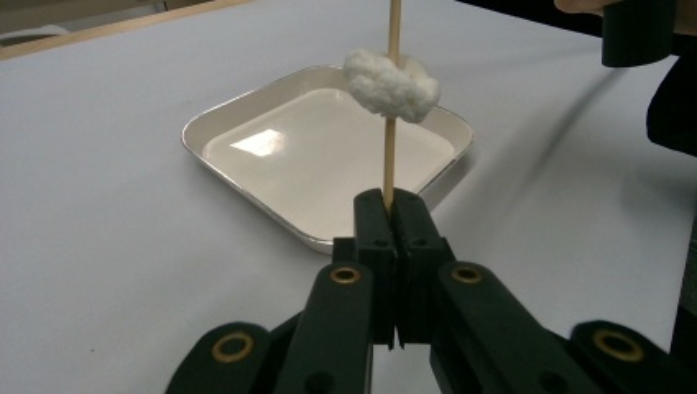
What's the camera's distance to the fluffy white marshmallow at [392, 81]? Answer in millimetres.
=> approximately 98 millimetres
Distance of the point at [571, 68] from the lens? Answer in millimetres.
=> approximately 366 millimetres
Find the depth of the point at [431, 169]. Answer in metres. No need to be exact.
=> approximately 0.23 metres
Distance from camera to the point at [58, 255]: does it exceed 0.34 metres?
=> no
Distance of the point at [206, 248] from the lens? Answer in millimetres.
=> approximately 183 millimetres
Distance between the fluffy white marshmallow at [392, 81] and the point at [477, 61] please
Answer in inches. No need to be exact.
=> approximately 12 inches
